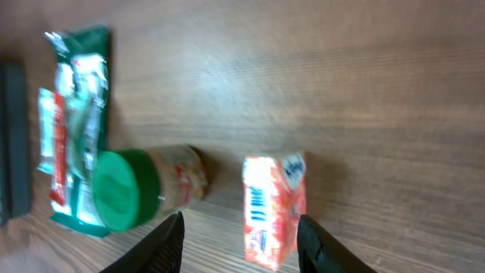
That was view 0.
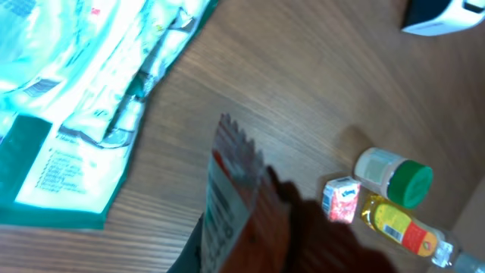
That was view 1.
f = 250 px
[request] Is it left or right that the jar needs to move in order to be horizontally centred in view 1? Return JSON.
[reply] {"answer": "left"}
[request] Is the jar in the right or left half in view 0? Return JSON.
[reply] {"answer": "left"}
